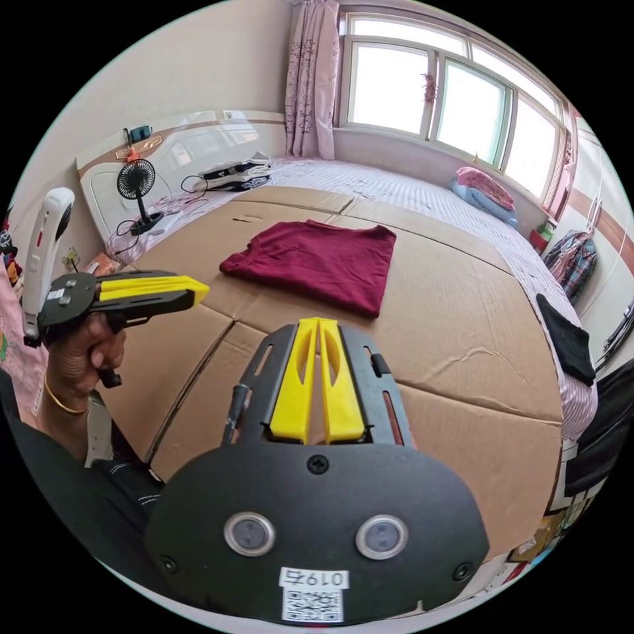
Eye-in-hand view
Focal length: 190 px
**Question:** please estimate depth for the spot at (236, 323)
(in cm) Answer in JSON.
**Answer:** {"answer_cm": 29.1}

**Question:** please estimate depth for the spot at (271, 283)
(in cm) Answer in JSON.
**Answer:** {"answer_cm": 33.8}

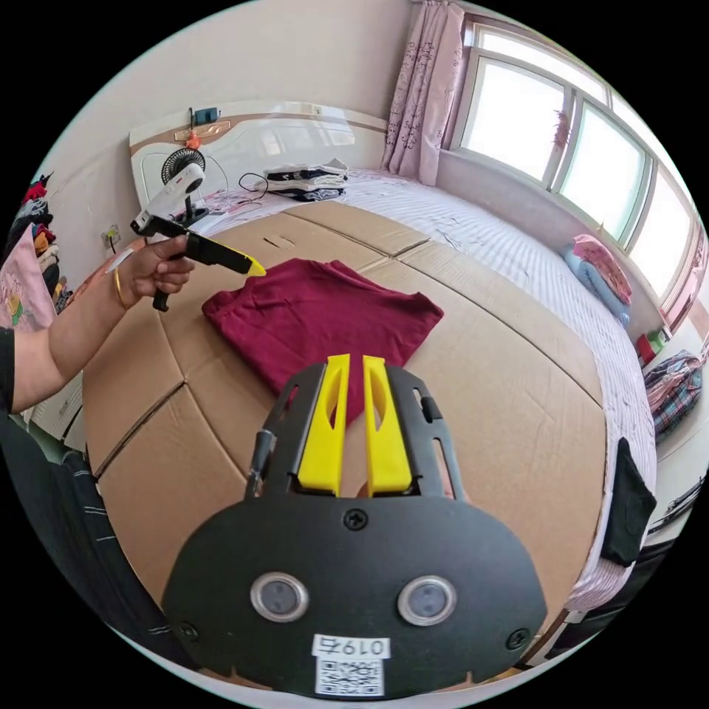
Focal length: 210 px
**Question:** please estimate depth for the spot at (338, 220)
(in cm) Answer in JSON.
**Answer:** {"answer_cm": 64.2}

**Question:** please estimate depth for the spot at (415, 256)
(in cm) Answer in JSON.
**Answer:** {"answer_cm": 53.5}

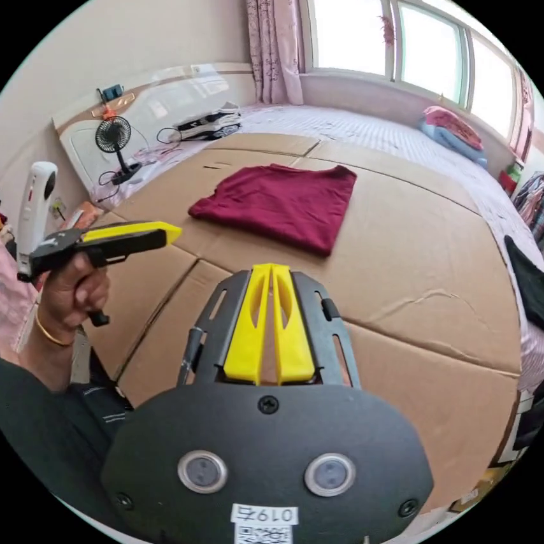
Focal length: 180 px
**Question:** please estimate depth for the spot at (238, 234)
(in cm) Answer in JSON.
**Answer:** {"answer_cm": 34.1}

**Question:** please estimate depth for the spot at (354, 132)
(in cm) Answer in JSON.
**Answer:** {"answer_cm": 88.5}

